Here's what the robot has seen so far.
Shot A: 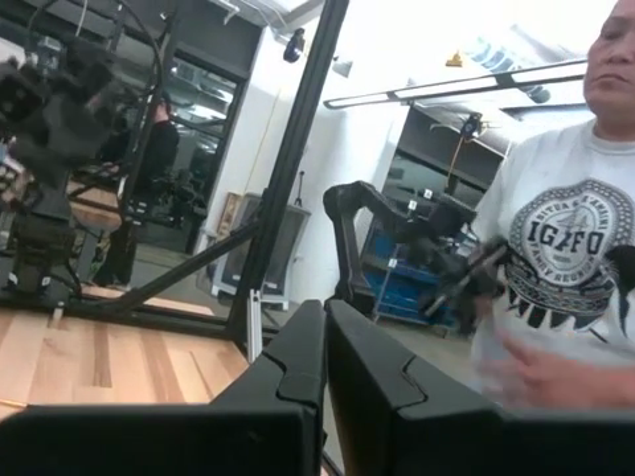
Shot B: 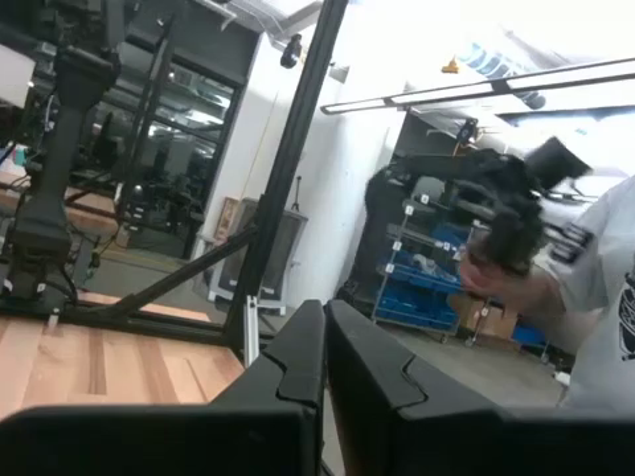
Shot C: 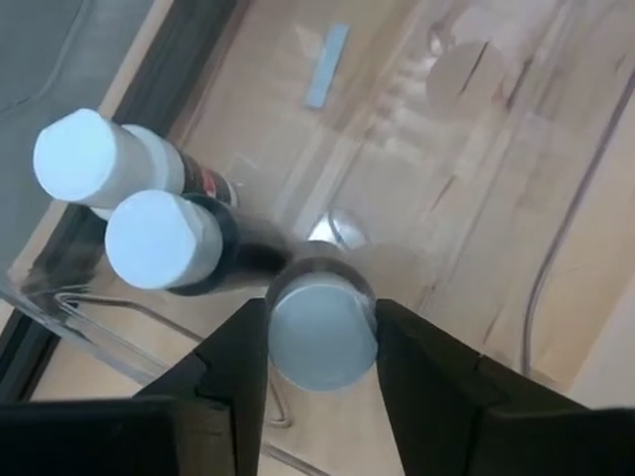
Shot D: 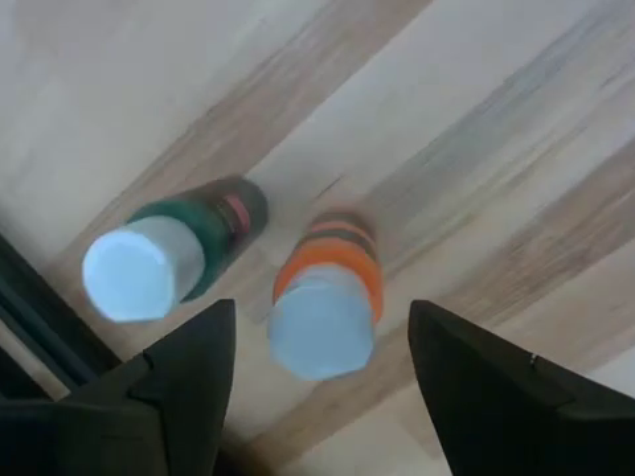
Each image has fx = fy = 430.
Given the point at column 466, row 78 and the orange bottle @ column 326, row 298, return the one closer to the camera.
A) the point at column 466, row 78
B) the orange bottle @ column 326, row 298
B
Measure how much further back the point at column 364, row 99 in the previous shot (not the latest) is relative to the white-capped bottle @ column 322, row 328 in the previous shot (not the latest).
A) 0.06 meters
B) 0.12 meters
B
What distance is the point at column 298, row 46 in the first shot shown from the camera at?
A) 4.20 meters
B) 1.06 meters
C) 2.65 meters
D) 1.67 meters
A
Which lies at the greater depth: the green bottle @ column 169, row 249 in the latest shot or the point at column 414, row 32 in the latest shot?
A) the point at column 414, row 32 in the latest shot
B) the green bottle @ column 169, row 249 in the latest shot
A
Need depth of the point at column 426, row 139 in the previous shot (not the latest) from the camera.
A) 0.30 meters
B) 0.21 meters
B
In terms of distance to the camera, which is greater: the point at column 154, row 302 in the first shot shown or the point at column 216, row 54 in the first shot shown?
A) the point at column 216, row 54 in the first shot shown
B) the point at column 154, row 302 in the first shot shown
A
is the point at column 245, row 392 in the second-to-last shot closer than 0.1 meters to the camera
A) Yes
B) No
A
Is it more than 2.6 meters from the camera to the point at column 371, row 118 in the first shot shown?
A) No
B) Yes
B
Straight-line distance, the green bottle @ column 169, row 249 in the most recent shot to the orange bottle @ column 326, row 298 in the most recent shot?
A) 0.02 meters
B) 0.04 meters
B
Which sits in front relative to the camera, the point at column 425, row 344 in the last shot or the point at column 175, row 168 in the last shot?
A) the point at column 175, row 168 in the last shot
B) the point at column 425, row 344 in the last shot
B
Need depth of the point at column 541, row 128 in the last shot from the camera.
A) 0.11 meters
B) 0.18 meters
B
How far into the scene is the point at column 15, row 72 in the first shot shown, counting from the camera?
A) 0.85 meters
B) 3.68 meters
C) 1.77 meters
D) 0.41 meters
D
